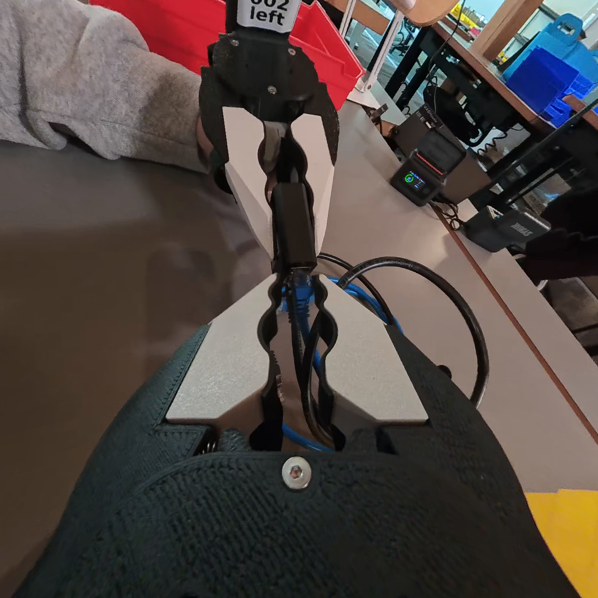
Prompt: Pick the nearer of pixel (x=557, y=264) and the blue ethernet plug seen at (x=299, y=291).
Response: The nearer to the camera, of pixel (x=557, y=264) and the blue ethernet plug seen at (x=299, y=291), is the blue ethernet plug seen at (x=299, y=291).

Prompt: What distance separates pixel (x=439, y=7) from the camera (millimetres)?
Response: The distance from the camera to pixel (x=439, y=7) is 416 mm.

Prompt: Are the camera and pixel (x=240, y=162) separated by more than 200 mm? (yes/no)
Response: no

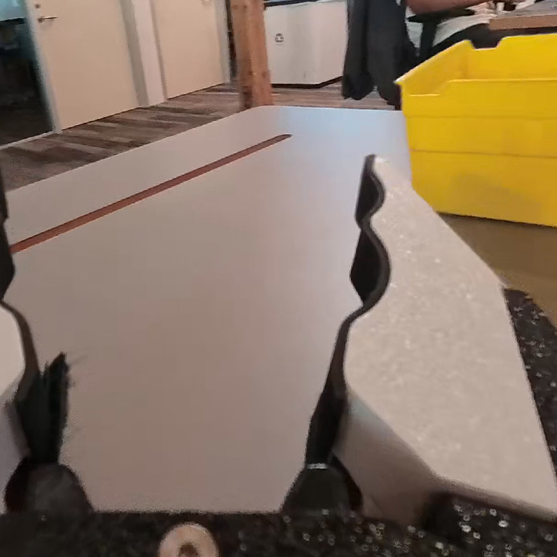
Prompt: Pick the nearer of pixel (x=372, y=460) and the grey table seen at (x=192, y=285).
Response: The nearer to the camera, of pixel (x=372, y=460) and the grey table seen at (x=192, y=285), is pixel (x=372, y=460).

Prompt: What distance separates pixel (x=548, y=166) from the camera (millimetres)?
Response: The distance from the camera to pixel (x=548, y=166) is 360 mm.

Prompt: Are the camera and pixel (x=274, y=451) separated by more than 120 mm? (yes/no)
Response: yes

